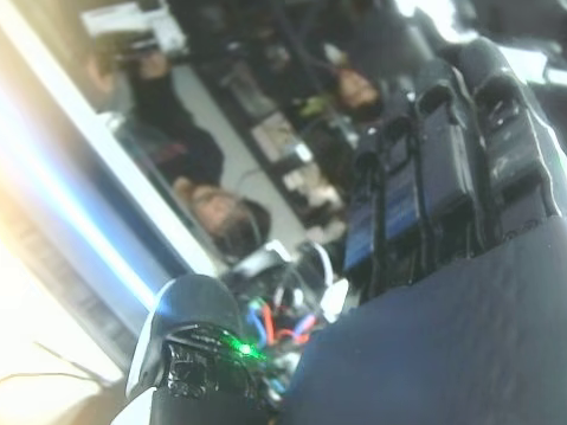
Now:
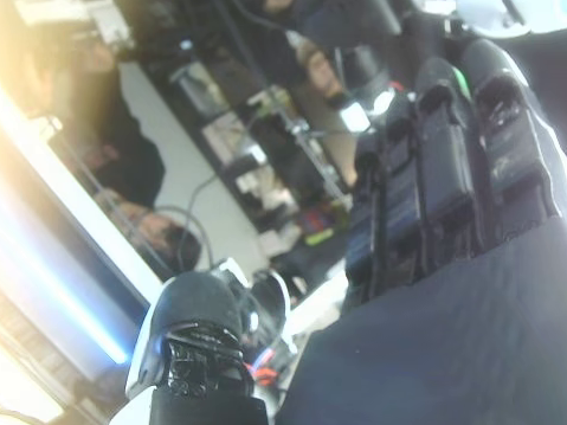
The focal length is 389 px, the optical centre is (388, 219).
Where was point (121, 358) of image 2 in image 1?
hidden
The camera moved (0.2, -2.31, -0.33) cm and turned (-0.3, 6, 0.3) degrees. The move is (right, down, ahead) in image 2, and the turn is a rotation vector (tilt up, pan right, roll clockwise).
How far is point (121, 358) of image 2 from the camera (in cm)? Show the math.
In image 1: hidden, so can't triangulate
Depth by eye ≈ 40.4 cm
